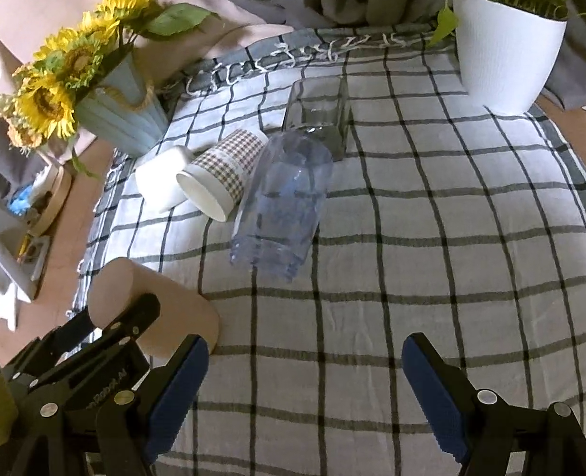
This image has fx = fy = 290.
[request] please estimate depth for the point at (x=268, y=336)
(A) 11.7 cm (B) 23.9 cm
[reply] (B)
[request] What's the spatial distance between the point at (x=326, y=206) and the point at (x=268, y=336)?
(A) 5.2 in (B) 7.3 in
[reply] (A)
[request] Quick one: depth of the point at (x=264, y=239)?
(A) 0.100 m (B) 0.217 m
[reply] (B)
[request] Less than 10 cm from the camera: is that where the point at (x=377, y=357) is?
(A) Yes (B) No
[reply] (B)
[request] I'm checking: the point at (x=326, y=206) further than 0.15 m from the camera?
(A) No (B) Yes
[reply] (B)
